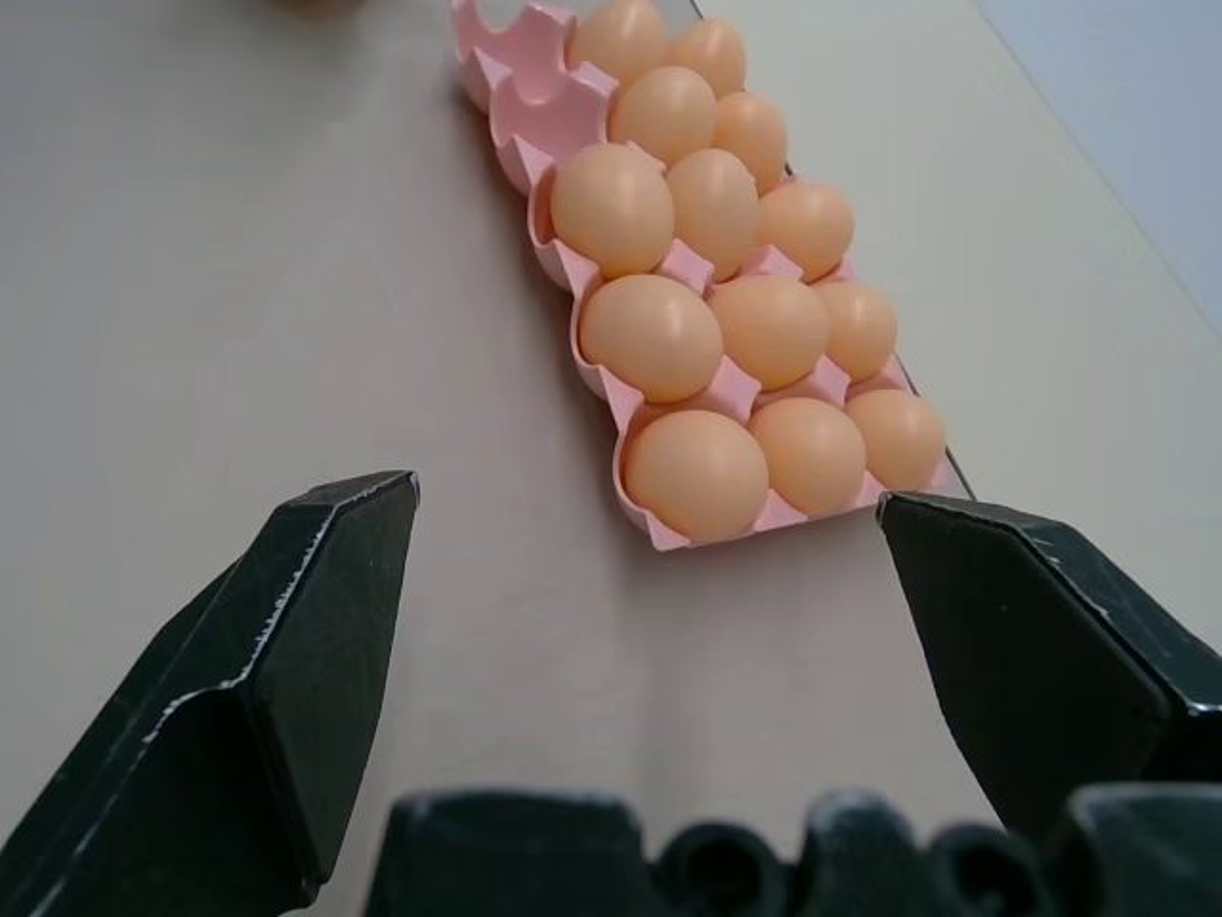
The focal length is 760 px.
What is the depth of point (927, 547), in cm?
9.2
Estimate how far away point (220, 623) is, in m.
0.061
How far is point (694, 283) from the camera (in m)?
0.250
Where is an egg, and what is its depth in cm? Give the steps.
Pixel: (694, 467)
Edges: (641, 431), (756, 513)
Span in pixels = sqrt((756 - 641)**2 + (513 - 431)**2) = 141 px
Actual span ~ 4.0 cm
Depth = focal length * actual span / span in pixels = 760 * 4.0 / 141 = 21.6 cm
